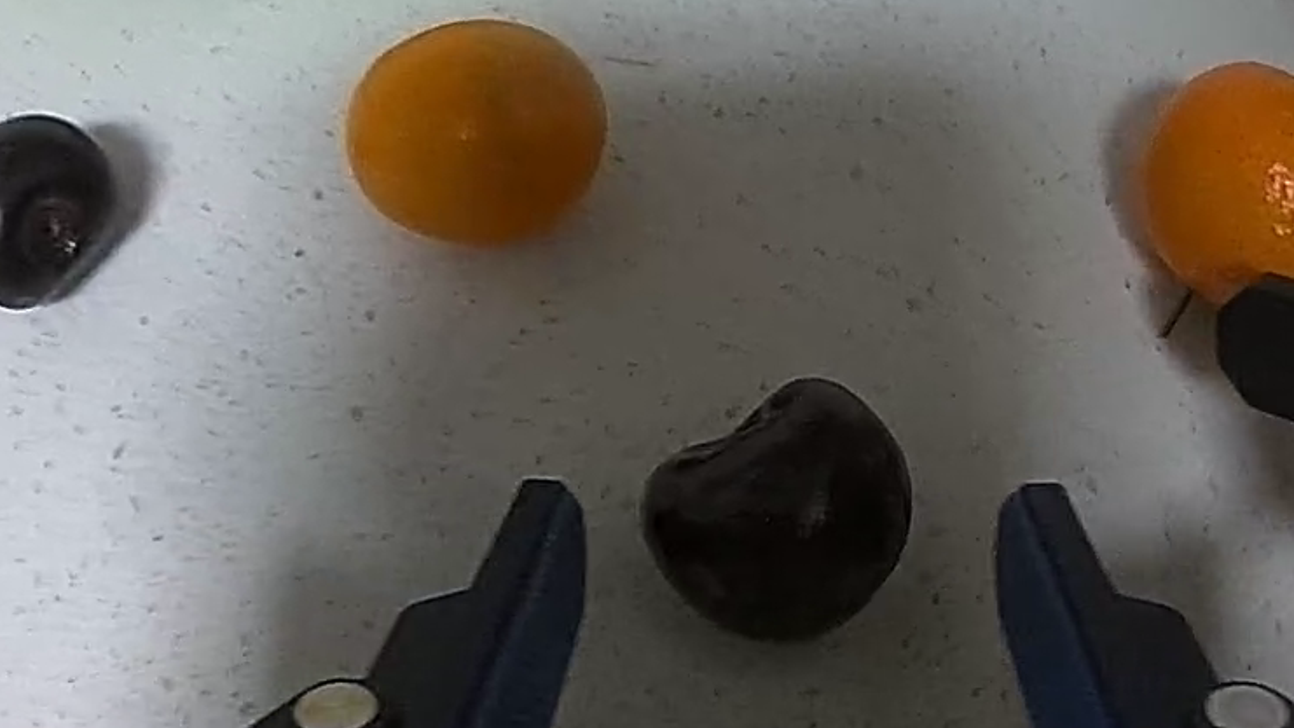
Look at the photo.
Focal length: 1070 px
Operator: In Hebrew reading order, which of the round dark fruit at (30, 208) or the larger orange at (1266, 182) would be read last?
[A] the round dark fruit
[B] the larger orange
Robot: [A] the round dark fruit
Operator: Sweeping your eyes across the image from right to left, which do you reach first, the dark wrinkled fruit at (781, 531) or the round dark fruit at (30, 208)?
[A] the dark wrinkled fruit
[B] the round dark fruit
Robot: [A] the dark wrinkled fruit
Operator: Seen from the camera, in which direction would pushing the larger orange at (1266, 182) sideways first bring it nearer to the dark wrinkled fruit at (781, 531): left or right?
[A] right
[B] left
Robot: [B] left
